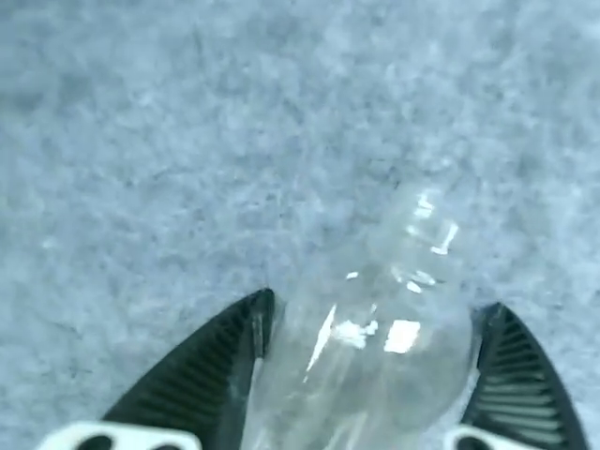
Pixel [285, 345] lies at roughly 11.5 centimetres from the camera.
Pixel [258, 22] sits 8.4 centimetres from the camera.
Measured from the camera, pixel [184, 134] is 9.4 centimetres away.
Of pixel [560, 203] and pixel [567, 365], the lower depth value goes to pixel [560, 203].
A straight line from pixel [298, 320] to pixel [560, 203] would be 6.9 centimetres long.
